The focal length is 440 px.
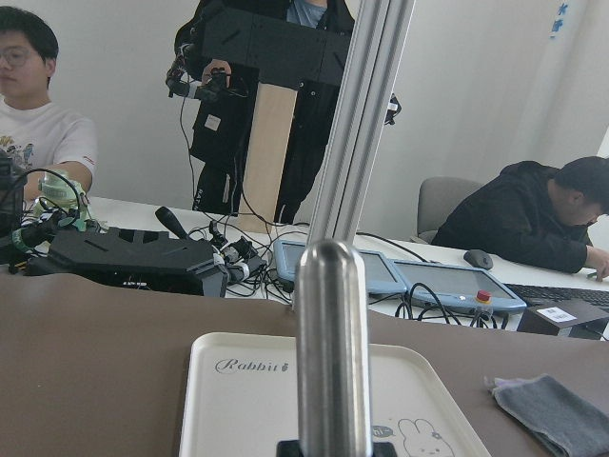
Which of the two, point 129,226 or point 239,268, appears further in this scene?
point 129,226

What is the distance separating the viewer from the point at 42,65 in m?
1.389

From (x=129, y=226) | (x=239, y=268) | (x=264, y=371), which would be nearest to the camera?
(x=264, y=371)

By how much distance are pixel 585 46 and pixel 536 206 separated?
1.117 m

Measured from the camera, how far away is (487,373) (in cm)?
60.9

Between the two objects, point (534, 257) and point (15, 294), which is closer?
point (15, 294)

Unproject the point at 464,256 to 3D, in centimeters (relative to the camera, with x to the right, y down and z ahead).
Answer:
(50.3, 8.0, 139.4)

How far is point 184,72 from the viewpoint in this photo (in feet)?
4.055

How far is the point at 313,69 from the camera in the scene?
1.117 metres

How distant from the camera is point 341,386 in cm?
10.9

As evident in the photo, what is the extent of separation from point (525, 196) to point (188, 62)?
1.207m

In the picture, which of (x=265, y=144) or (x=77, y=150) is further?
(x=77, y=150)

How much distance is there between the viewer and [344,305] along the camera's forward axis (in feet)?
0.375

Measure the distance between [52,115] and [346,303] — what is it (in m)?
1.584

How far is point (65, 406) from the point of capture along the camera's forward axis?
0.410 m

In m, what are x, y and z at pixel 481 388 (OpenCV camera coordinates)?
(0.229, 0.205, 0.573)

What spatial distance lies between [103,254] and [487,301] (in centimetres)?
80.7

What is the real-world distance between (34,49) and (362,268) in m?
1.597

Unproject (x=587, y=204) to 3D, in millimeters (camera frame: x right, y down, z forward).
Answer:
(990, -94, 1546)

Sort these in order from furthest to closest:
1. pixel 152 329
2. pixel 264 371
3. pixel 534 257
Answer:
pixel 534 257, pixel 152 329, pixel 264 371

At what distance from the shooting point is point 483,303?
3.291ft

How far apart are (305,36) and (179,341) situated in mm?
835

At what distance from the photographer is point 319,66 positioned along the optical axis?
1.117 meters
